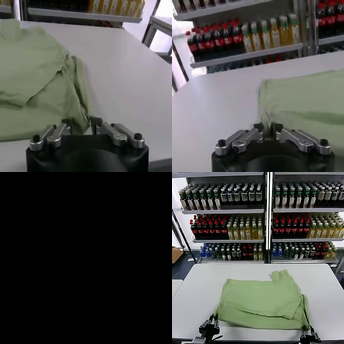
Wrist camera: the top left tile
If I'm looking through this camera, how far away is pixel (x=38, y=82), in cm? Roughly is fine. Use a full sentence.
From the viewpoint of this photo, pixel (x=38, y=82) is 30 centimeters away.

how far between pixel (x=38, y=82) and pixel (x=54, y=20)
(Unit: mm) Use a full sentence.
Going straight from pixel (x=38, y=82) to pixel (x=54, y=20) covers 1155 millimeters.

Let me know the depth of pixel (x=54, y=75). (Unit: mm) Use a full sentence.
The estimated depth of pixel (x=54, y=75) from the camera is 320 millimeters.

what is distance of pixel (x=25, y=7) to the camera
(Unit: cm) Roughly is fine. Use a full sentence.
The depth of pixel (x=25, y=7) is 96 centimeters.

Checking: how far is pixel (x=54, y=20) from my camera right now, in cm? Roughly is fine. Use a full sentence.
Pixel (x=54, y=20) appears at a camera distance of 129 centimeters.

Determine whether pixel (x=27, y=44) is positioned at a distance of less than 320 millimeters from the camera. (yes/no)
no

